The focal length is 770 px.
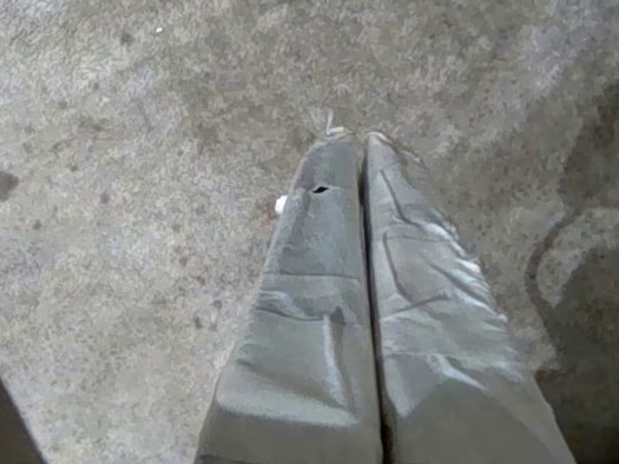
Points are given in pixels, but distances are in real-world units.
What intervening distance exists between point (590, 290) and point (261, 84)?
265mm

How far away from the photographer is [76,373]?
0.545 m

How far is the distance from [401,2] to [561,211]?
0.581 ft

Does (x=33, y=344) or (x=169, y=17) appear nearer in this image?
(x=169, y=17)

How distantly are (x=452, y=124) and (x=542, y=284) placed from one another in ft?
0.418

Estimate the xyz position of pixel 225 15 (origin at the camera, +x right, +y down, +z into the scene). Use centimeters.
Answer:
(-5.6, -14.4, 49.9)

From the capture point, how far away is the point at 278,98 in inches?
19.99

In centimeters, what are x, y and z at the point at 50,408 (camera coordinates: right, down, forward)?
(-18.8, 12.7, 55.0)

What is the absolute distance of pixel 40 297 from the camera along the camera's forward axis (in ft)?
1.756

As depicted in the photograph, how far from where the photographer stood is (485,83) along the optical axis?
0.505 m

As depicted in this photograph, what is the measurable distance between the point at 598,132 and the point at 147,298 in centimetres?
32.7

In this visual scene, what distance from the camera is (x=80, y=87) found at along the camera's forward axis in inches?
20.02

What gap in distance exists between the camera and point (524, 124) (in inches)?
20.07

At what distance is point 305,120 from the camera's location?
20.08 inches

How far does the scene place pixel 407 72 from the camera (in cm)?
50.4

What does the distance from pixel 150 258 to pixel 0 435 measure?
0.175 metres

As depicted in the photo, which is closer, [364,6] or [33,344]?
[364,6]

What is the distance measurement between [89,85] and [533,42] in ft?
0.979

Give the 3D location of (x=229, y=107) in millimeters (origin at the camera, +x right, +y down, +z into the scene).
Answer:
(-55, -84, 509)

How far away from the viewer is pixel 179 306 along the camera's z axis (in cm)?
53.5
